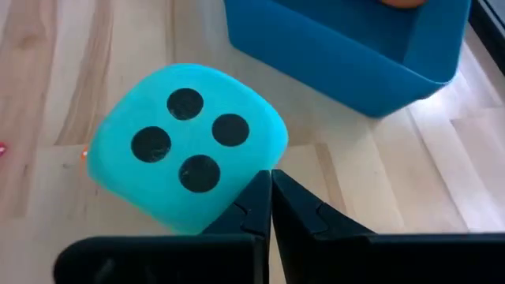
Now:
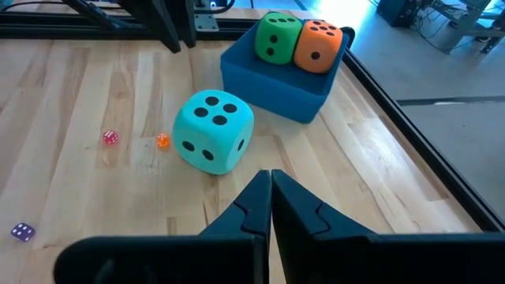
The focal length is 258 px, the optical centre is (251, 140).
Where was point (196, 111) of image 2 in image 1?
[135, 141]
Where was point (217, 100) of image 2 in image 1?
[197, 101]
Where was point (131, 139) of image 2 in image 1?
[35, 149]
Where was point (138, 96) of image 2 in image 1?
[63, 47]
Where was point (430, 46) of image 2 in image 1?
out of view
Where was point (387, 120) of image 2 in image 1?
out of view
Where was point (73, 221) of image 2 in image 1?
out of view
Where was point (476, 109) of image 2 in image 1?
out of view
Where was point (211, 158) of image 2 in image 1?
hidden
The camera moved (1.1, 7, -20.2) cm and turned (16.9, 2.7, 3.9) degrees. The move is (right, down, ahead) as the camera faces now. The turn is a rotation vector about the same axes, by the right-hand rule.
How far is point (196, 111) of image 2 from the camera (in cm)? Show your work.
Match in image 1: (135, 141)
Lens distortion: small
With the camera's turn undone = (135, 141) rotated by (-16.9, -2.7, -3.9) degrees = (117, 230)
Shift in y = 230 - 111 = 119 px
Pixels from centre = 230 - 140 = 90 px
Depth = (focal length · move down - pixels from centre · move ahead) / shift = (258 · 7 - 90 · (-20.2)) / 119 = (1806 - (-1818)) / 119 = 3624 / 119 = 30.5 cm
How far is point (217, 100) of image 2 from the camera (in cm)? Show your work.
Match in image 1: (197, 101)
Lens distortion: small
With the camera's turn undone = (197, 101) rotated by (-16.9, -2.7, -3.9) degrees = (184, 182)
Shift in y = 182 - 100 = 82 px
Pixels from centre = 182 - 140 = 42 px
Depth = (focal length · move down - pixels from centre · move ahead) / shift = (258 · 7 - 42 · (-20.2)) / 82 = (1806 - (-848.4)) / 82 = 2654.4 / 82 = 32.4 cm
